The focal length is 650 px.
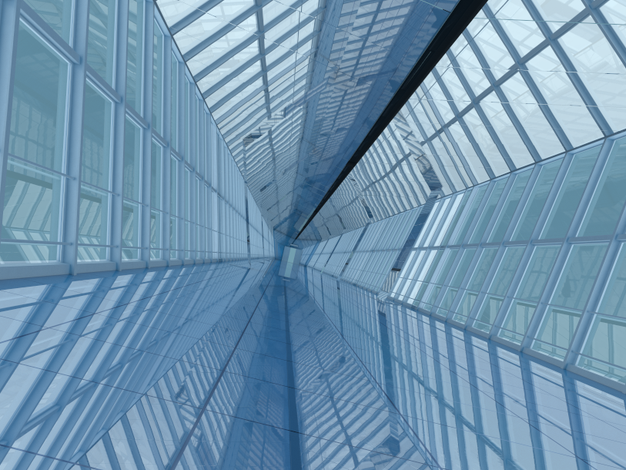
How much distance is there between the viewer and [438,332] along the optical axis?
13.1 meters

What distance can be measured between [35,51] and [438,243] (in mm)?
21131

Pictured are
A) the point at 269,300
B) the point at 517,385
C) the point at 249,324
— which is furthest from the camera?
the point at 269,300

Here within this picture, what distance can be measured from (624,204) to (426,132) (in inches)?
157

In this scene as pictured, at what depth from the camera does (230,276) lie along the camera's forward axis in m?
14.9

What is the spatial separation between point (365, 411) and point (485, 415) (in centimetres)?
122

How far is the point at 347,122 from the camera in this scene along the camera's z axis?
14.1m

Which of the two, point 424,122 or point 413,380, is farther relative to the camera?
point 424,122

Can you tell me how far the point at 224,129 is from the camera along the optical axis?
23372 mm

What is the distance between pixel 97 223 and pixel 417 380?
1859 centimetres

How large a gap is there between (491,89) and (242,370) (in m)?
7.26

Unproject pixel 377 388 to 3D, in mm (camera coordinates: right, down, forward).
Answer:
(425, 952, 4758)

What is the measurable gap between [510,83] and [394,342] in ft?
13.4

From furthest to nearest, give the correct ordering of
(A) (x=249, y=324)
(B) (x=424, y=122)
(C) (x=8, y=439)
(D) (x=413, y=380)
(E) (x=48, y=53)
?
1. (E) (x=48, y=53)
2. (B) (x=424, y=122)
3. (A) (x=249, y=324)
4. (D) (x=413, y=380)
5. (C) (x=8, y=439)

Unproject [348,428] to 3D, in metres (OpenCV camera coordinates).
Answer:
(0.16, 0.84, 3.38)

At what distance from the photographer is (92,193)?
2326cm

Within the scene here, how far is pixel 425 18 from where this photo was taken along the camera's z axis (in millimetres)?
7253

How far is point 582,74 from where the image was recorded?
898cm

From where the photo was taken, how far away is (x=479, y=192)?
130 ft

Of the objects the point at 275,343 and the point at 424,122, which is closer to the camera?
the point at 275,343

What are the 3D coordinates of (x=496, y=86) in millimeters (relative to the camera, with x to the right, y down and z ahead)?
(2820, -2204, 9805)

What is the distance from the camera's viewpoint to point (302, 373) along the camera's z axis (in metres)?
4.62

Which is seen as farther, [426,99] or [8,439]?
[426,99]
